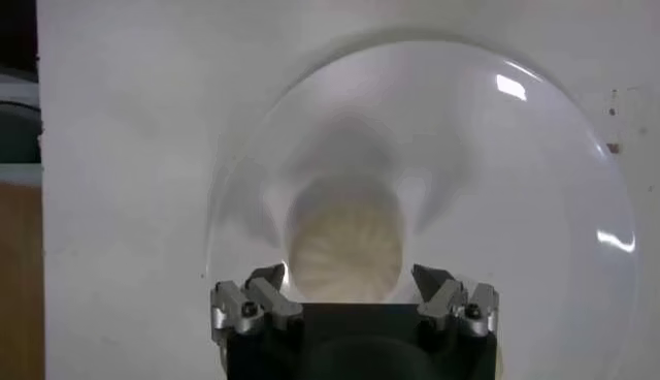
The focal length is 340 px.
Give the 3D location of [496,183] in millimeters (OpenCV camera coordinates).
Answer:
(126, -6, 260)

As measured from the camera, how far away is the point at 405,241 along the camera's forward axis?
258mm

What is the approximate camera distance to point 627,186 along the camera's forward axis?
277 mm

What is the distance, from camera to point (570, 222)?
25.6 cm

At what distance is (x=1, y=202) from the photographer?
91.0 cm

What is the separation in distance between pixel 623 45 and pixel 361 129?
0.754 ft

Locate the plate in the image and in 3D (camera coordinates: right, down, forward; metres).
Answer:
(516, 165), at (0.140, -0.020, 0.257)

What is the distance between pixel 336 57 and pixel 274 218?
0.130 m

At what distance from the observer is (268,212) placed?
0.806 ft

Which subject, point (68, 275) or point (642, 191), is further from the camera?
point (642, 191)

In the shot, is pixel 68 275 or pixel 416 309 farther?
pixel 68 275

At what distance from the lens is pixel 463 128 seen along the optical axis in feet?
0.838

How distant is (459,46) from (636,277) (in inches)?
8.42

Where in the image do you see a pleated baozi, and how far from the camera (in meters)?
(345,243), 0.260 meters

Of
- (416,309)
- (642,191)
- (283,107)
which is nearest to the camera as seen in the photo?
(416,309)

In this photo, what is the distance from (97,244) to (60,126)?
89 mm

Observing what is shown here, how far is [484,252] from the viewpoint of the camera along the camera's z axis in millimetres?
263

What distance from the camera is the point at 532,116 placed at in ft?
0.802

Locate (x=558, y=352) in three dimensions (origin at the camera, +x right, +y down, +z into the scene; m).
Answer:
(0.174, 0.124, 0.259)
